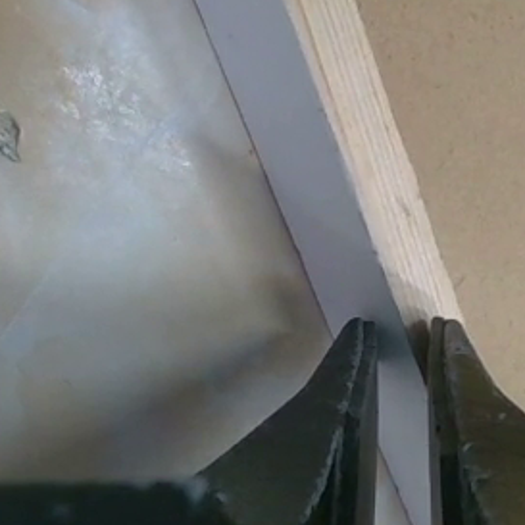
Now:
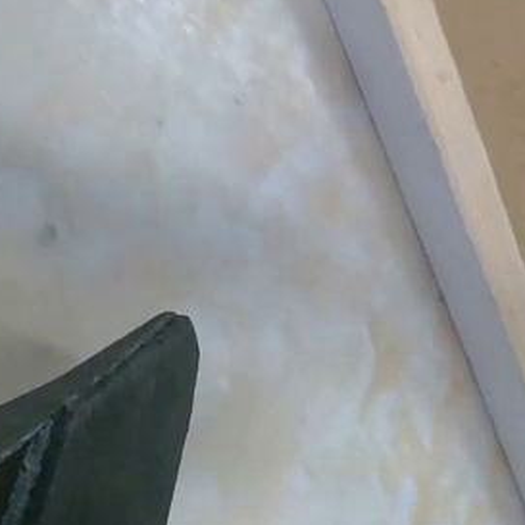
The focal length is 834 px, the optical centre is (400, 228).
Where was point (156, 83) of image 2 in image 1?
out of view
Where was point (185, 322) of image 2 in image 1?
moved
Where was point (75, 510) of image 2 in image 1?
on the gripper
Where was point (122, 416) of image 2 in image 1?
on the gripper
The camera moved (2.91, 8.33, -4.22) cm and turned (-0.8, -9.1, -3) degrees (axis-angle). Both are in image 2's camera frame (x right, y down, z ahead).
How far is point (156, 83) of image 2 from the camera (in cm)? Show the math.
Match in image 1: out of view, so can't triangulate
Estimated depth ≈ 17.6 cm
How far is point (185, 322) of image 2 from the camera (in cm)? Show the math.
Match in image 1: it moved, so can't triangulate
Estimated depth ≈ 14.4 cm
